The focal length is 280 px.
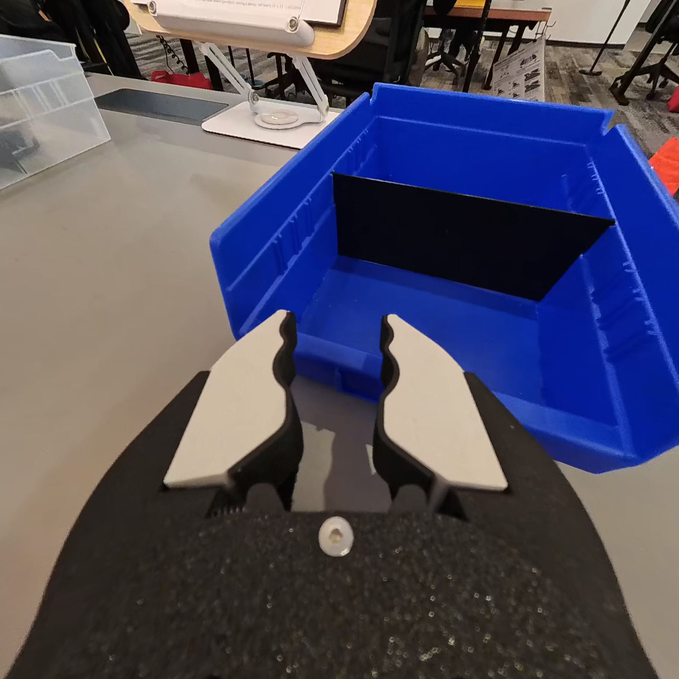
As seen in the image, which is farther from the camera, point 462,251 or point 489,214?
point 462,251

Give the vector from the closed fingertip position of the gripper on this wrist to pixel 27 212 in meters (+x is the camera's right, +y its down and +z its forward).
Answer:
(-0.348, -0.131, 0.175)

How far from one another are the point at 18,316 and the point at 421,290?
334 millimetres

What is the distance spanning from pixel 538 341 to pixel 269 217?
0.702ft

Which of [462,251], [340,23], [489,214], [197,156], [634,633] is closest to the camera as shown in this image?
[634,633]

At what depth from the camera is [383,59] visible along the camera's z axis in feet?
4.44

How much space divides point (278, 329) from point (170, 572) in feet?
0.26

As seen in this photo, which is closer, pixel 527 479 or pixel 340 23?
pixel 527 479

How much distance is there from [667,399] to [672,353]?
0.071 ft

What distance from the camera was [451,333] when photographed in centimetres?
22.5

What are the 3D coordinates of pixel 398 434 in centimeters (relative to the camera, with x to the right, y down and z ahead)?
(1.5, 2.4, 7.2)

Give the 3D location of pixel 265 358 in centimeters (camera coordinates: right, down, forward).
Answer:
(-2.5, 0.6, 9.6)

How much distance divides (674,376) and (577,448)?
48 millimetres

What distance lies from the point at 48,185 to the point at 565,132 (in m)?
0.57

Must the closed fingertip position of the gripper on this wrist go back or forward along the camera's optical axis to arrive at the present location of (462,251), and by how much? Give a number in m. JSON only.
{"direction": "forward", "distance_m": 0.091}

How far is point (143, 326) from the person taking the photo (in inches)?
8.93

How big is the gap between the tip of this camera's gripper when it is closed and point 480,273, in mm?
163

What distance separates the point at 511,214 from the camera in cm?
20.1

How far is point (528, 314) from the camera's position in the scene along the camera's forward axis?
9.31 inches

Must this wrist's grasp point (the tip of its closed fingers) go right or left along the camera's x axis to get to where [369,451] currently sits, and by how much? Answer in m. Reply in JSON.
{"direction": "right", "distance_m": 0.019}

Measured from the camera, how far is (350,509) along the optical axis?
155mm

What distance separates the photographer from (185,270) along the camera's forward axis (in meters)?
0.27

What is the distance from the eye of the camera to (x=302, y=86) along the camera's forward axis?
96.25 inches

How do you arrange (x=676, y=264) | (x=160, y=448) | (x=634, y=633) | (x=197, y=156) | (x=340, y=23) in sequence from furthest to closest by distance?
(x=197, y=156)
(x=340, y=23)
(x=676, y=264)
(x=160, y=448)
(x=634, y=633)

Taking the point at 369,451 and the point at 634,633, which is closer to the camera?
the point at 634,633

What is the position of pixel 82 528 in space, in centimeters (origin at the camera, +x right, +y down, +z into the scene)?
(-4.8, 3.5, 5.3)

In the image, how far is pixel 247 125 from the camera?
0.48 metres
